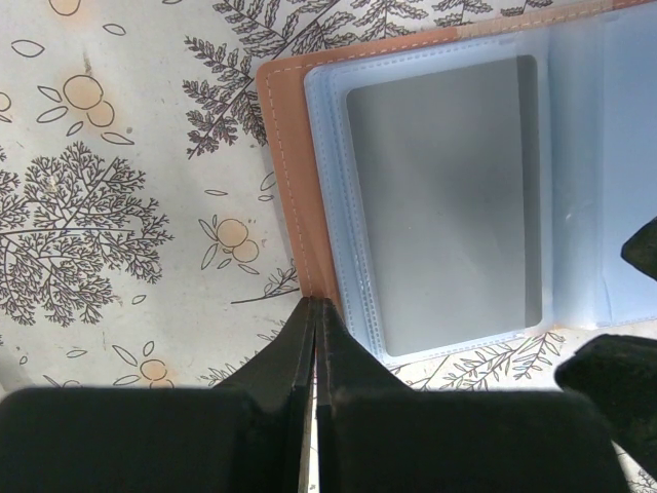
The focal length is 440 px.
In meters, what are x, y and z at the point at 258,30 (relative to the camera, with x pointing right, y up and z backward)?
(-0.020, 0.062, -0.126)

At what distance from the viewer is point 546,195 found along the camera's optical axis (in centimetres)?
13.5

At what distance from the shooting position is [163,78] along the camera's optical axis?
128 millimetres

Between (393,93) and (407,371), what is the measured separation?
99mm

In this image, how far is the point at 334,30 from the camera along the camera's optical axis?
0.415 feet

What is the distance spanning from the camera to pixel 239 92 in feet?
0.429

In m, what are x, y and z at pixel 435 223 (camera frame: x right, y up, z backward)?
(0.033, 0.007, -0.135)

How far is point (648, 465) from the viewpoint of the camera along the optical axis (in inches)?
2.61

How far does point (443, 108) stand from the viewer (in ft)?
0.408

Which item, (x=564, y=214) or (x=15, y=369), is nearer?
(x=564, y=214)

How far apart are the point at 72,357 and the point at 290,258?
8.8cm

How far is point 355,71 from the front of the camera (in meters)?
0.120

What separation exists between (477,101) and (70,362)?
16.2 cm

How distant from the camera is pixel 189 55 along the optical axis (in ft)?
0.416

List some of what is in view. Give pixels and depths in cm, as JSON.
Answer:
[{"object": "card holder", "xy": [282, 175], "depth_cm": 13.3}]

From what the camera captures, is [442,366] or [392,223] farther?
[442,366]

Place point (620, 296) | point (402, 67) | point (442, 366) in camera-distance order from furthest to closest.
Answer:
1. point (442, 366)
2. point (620, 296)
3. point (402, 67)

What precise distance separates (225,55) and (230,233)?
0.176ft
